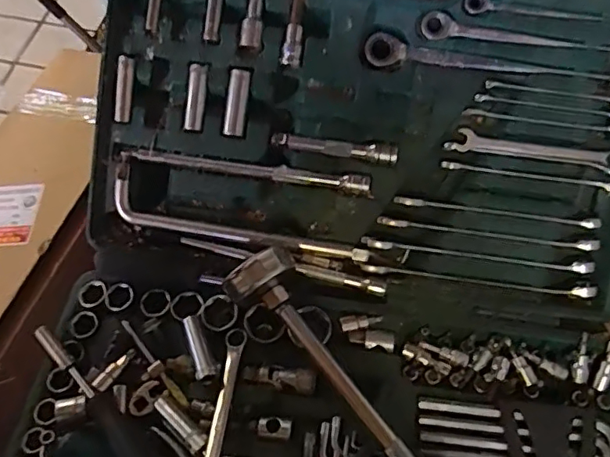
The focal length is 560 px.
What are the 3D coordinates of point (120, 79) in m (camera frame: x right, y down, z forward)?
(-0.182, -0.147, 0.549)

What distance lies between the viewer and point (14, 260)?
88.8 cm

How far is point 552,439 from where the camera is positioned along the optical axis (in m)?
0.482

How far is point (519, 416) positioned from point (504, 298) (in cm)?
11.5

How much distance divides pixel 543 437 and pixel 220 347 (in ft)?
0.971

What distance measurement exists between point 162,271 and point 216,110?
168 millimetres

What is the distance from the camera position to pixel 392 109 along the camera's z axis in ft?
1.793

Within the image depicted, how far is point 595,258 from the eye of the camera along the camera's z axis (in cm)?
55.6

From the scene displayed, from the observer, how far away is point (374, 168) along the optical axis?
553 millimetres

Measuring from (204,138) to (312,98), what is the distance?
11.4cm

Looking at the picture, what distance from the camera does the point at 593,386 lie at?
514 millimetres

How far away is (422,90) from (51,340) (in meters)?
0.421

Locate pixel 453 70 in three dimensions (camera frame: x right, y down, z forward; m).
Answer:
(0.145, -0.154, 0.542)

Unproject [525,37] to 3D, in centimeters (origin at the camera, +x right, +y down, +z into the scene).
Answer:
(21.2, -18.4, 53.5)

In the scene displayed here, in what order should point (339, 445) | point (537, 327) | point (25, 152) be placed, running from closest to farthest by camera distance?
point (339, 445), point (537, 327), point (25, 152)

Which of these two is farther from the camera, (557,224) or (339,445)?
(557,224)

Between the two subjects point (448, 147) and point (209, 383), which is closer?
point (209, 383)

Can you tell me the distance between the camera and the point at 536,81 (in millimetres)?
540

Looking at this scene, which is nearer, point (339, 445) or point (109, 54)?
point (339, 445)

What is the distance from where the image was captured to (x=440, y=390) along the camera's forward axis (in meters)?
0.507

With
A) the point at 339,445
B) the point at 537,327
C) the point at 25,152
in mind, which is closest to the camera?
the point at 339,445

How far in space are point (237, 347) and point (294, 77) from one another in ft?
0.875

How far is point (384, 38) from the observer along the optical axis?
543mm
